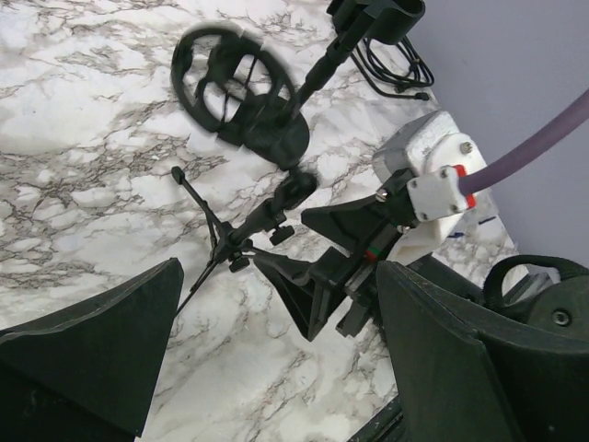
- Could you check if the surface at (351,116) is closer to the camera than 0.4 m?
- No
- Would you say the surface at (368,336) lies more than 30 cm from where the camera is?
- Yes
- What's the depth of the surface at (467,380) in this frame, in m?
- About 0.074 m from the camera.
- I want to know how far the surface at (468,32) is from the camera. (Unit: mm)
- Somewhere near 741 mm.
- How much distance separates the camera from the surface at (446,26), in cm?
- Its depth is about 77.0 cm.
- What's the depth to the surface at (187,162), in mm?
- The depth is 441 mm.
